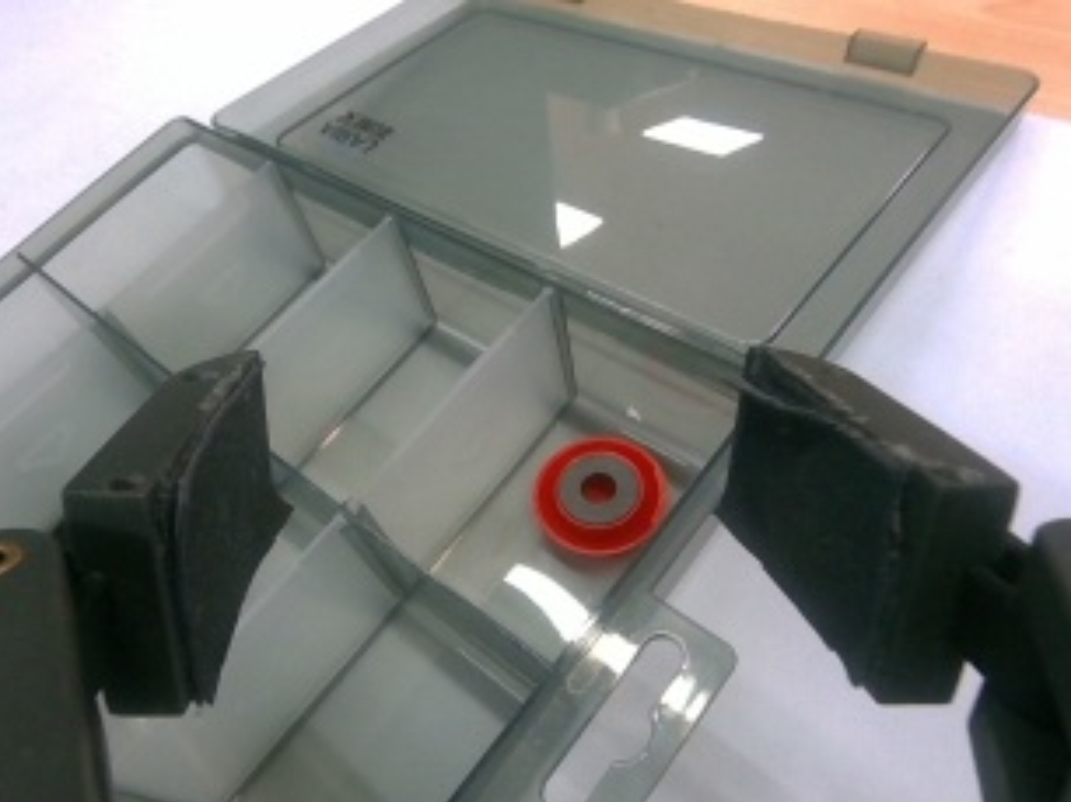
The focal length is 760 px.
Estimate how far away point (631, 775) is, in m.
0.115
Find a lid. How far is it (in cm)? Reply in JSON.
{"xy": [708, 159], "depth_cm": 22.8}
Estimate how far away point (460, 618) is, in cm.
15.4
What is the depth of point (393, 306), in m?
0.201
